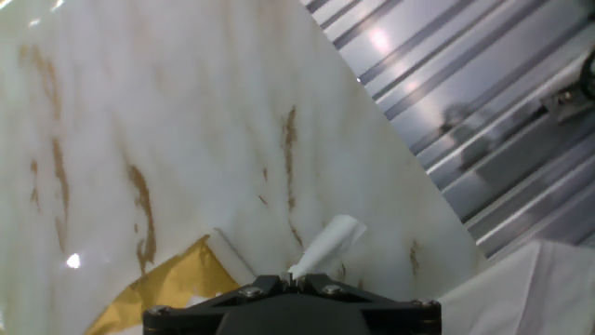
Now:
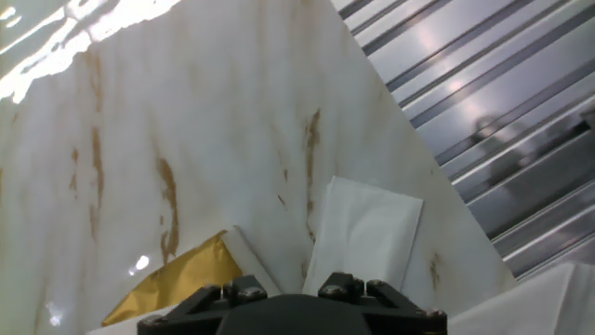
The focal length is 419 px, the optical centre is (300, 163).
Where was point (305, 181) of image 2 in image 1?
[288, 179]
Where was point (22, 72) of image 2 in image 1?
out of view
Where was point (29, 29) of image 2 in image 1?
out of view
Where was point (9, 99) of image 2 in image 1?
out of view
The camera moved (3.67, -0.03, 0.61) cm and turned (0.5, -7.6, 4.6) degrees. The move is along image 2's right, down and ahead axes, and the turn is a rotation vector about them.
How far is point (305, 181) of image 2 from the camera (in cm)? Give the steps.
Same point in image 1: (288, 179)
Lens distortion: small
Without the rotation = (288, 179) rotated by (-0.5, 7.6, -4.6) degrees = (345, 181)
Parallax in x = 345 − 305 = 40 px
Pixels from centre = 345 − 300 = 45 px
Depth = (focal length × move right − pixels from centre × move ahead) / parallax = (419 × 3.67 − 45 × 0.61) / 40 = (1537.73 − 27.45) / 40 = 1510.28 / 40 = 37.8 cm
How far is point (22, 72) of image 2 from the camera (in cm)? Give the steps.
Same point in image 1: out of view, so can't triangulate
Depth ≈ 41.4 cm
